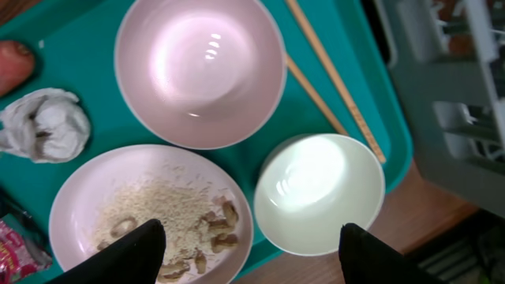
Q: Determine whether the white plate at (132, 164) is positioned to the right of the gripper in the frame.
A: No.
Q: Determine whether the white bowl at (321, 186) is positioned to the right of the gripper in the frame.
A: Yes.
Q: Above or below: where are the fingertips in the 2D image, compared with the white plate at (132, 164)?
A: Below.
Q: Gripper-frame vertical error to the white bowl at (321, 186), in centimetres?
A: 9 cm down.
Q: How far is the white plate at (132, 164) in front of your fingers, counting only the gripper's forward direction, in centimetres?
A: 13 cm.
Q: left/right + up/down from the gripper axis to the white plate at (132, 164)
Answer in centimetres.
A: 11 cm left / 5 cm down.
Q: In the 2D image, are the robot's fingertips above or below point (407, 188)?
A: Below.
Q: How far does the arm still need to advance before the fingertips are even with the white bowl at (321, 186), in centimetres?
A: 15 cm.
